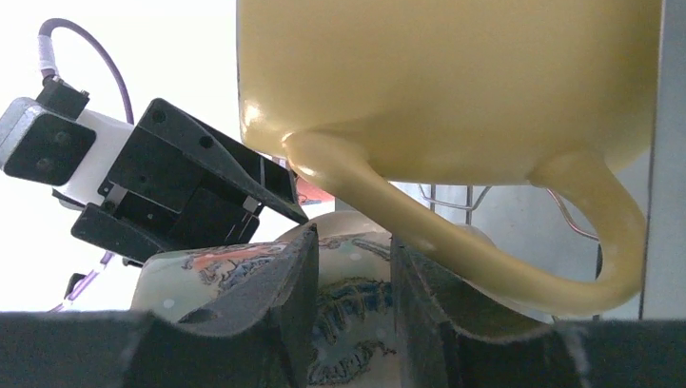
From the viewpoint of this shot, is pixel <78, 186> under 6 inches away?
no
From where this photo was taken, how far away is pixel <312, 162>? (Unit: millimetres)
102 millimetres
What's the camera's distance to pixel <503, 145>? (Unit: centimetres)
10.2 centimetres
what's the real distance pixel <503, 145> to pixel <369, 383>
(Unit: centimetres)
7.9 centimetres
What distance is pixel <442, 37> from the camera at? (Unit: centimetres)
9.0 centimetres
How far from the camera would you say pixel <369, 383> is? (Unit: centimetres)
12.3 centimetres
